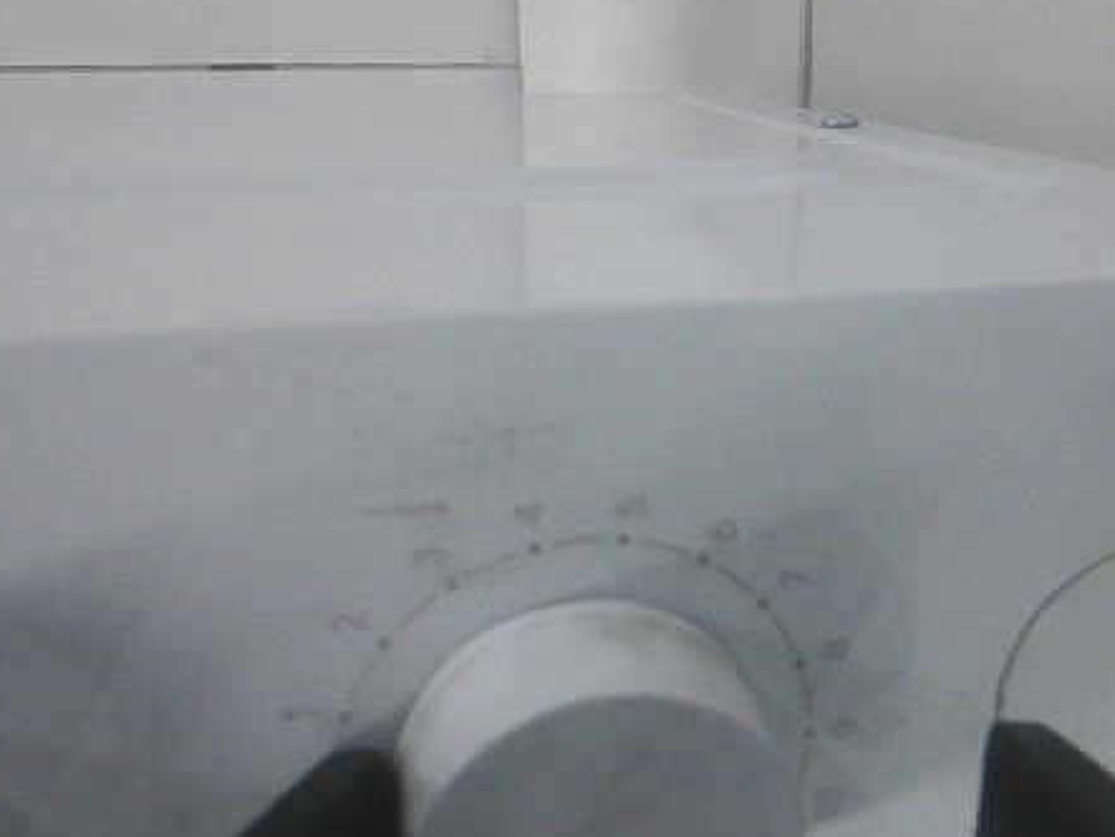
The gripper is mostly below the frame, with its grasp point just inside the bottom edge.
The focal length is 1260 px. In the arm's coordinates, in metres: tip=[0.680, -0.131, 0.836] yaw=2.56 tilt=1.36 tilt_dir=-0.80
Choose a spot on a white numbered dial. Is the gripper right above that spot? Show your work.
White numbered dial: pixel (594, 802)
Where the gripper would land: (658, 831)
Offset right in the picture ~ 0.008 m (as if seen from straight overhead; perspective puts the point's pixel left of the landing spot)
Offset up in the picture ~ 0.006 m
Picture right, in the arm's axes = (cos(yaw), sin(yaw)) = (cos(2.56), sin(2.56)) = (-0.836, 0.549)
Picture up, in the arm's axes = (-sin(yaw), cos(yaw)) = (-0.549, -0.836)
Move = offset right * picture right + offset up * picture up = 0.008 * (-0.836, 0.549) + 0.006 * (-0.549, -0.836) = (-0.010, -0.001) m
Goal = tip + move = (0.680, -0.131) + (-0.010, -0.001) = (0.670, -0.132) m
Length of the move = sqrt((-0.010)**2 + (-0.001)**2) = 0.010 m
Lined up (within 0.02 m)? 0.010 < 0.02, so yes
